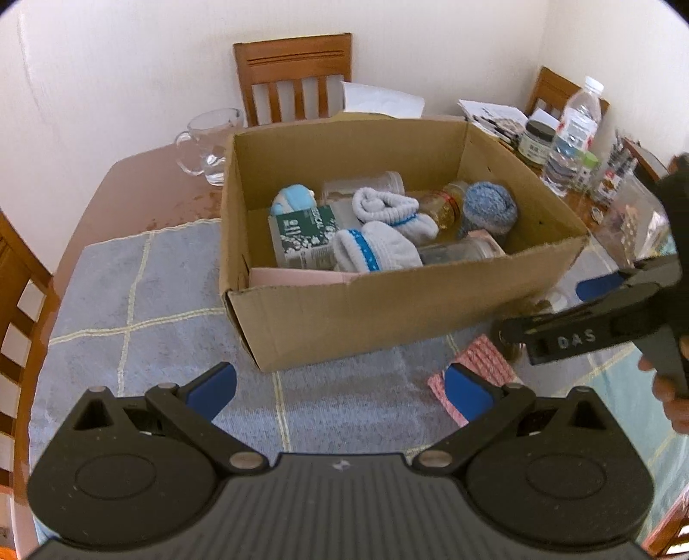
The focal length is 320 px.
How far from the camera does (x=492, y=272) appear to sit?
0.633 feet

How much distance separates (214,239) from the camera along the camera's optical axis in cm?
33.0

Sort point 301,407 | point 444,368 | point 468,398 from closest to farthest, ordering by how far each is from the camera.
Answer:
1. point 468,398
2. point 301,407
3. point 444,368

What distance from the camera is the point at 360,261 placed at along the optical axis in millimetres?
230

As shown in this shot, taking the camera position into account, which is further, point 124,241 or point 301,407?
point 124,241

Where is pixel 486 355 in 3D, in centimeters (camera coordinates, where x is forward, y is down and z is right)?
(21.3, 4.7, 10.6)

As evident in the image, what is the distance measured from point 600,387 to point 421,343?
194 mm

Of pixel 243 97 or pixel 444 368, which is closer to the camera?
pixel 444 368

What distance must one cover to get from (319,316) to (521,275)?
14.9cm

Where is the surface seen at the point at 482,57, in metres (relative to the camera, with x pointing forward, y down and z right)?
(0.927, -0.916, 0.558)

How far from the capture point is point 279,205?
30.8 centimetres

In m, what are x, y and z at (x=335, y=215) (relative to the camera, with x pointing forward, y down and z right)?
(0.293, -0.069, -0.005)

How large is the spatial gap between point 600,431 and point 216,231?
364 mm

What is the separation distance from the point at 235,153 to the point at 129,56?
888mm

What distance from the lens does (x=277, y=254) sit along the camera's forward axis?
26.8 cm

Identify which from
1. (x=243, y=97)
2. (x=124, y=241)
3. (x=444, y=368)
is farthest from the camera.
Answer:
(x=243, y=97)

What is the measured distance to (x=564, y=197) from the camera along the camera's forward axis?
43.1cm

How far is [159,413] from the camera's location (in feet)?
0.25

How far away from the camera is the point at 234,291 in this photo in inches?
6.33

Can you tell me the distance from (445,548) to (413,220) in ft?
0.90

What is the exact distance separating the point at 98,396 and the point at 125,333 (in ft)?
0.73

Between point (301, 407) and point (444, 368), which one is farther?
point (444, 368)

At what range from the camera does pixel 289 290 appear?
0.532 feet
